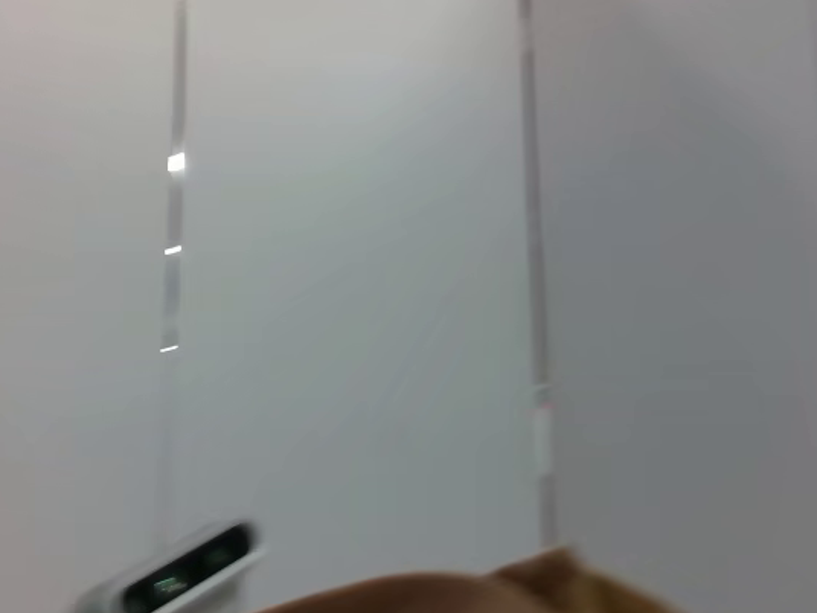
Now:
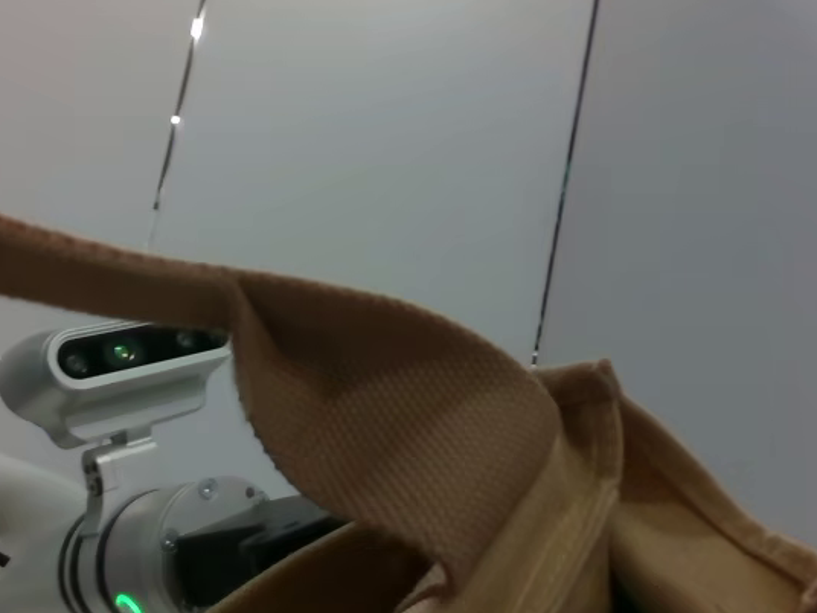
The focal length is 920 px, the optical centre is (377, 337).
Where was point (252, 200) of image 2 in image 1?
[245, 360]
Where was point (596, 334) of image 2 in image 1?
[589, 408]
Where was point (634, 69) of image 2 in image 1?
[563, 159]
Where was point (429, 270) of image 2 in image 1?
[421, 383]
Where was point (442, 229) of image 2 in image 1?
[424, 342]
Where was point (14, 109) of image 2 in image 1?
[15, 333]
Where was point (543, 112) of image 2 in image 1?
[491, 213]
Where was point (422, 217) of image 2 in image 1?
[404, 335]
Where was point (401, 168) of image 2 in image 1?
[374, 296]
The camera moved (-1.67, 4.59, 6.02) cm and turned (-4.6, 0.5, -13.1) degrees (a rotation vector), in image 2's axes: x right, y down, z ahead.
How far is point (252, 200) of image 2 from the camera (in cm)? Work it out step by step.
In image 1: (245, 360)
Lens distortion: small
With the camera's turn undone = (245, 360) rotated by (4.6, -0.5, 13.1) degrees = (243, 255)
Parallax in y = 255 − 200 = 55 px
Pixels from centre = 255 − 337 = -82 px
Depth = (focal length × move down − pixels from centre × move ahead) / parallax = (920 × 4.59 − (-82) × 6.02) / 55 = (4222.8 − (-493.64)) / 55 = 4716.44 / 55 = 85.8 cm
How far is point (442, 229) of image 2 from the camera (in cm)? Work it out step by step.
In image 1: (424, 342)
Lens distortion: small
With the camera's turn undone = (424, 342) rotated by (4.6, -0.5, 13.1) degrees = (422, 278)
Parallax in y = 278 − 229 = 49 px
Pixels from centre = 278 − 337 = -59 px
Depth = (focal length × move down − pixels from centre × move ahead) / parallax = (920 × 4.59 − (-59) × 6.02) / 49 = (4222.8 − (-355.18)) / 49 = 4577.98 / 49 = 93.4 cm
